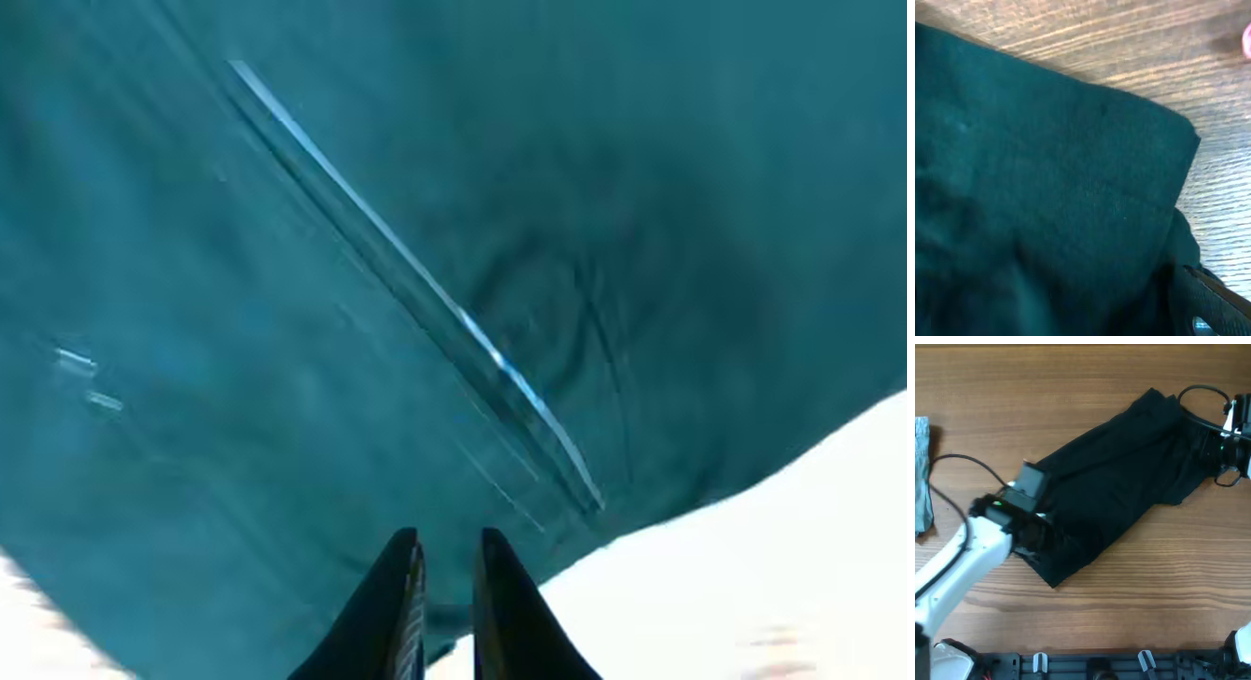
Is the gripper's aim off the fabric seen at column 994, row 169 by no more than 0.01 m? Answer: no
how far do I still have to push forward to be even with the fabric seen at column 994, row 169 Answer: Roughly 0.049 m ahead of the tips.
